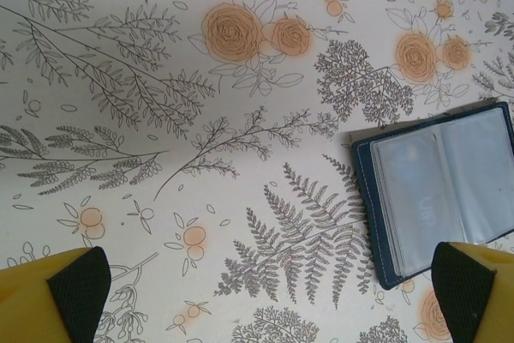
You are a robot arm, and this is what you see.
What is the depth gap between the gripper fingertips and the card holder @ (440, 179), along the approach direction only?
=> About 0.137 metres
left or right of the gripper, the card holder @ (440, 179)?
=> Right
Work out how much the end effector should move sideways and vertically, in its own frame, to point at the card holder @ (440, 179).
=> Right: 0.128 metres, down: 0.062 metres
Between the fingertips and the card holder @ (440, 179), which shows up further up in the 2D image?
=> The card holder @ (440, 179)
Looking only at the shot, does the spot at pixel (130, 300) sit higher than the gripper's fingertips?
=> No
